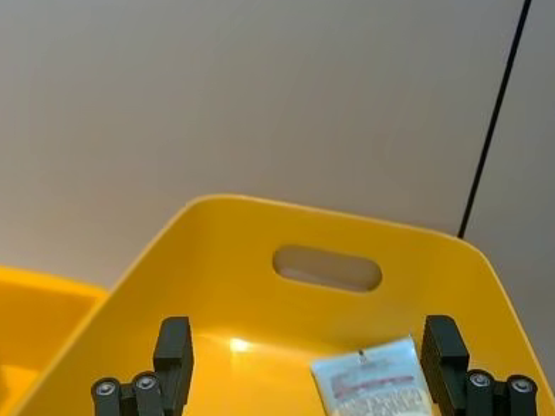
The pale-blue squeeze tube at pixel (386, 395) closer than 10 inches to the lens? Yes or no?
No
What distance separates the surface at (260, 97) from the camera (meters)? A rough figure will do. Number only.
0.37
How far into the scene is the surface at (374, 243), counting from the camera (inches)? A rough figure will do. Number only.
15
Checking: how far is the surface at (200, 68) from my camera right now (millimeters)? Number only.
367
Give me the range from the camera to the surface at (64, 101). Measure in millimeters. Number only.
388
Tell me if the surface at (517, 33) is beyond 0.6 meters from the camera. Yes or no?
No
